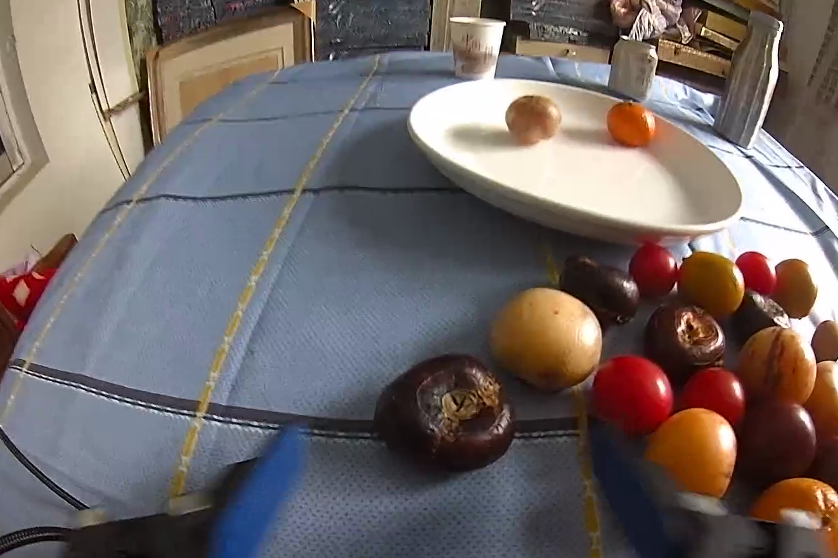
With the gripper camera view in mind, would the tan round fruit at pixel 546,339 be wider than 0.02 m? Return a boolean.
True
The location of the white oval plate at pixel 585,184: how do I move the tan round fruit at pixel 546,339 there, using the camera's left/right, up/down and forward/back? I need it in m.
0.062 m to the right; 0.102 m up; 0.111 m forward
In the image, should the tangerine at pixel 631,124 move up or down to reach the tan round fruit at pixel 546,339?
Down
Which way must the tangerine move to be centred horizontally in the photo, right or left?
Left
